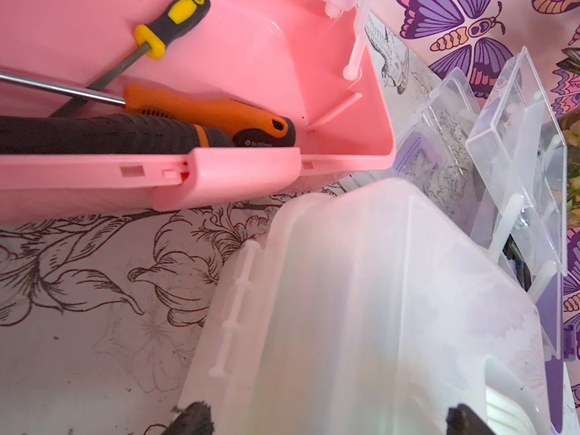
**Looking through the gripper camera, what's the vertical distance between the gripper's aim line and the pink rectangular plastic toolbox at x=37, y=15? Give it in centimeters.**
You need 10.6 centimeters up.

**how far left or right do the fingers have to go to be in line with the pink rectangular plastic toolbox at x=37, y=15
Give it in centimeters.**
Just about 14.2 centimeters to the left.

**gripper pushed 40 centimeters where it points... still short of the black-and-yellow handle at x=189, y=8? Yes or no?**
no

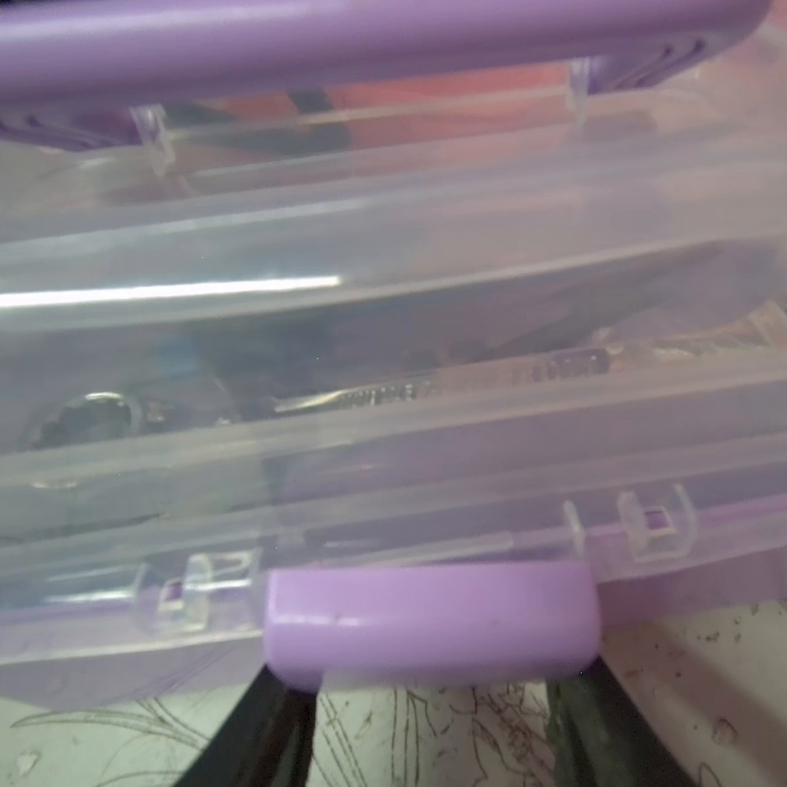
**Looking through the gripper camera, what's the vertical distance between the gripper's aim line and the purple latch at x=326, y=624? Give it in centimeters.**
You need 3.2 centimeters up.

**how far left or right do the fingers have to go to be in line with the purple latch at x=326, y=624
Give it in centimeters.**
Just about 1.5 centimeters to the left.

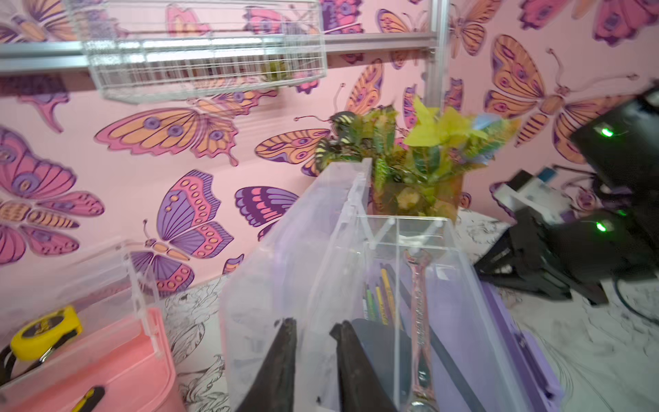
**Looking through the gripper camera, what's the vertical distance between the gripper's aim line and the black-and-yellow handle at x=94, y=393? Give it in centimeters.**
You need 24.9 centimeters down.

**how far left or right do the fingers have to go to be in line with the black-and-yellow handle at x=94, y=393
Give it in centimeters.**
Just about 28.4 centimeters to the left.

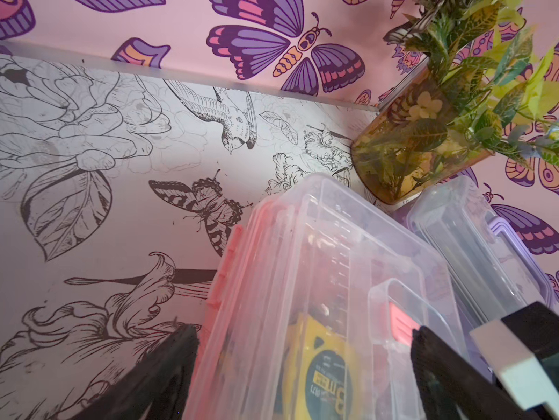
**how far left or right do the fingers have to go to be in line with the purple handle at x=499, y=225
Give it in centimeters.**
Just about 26.1 centimeters to the right.

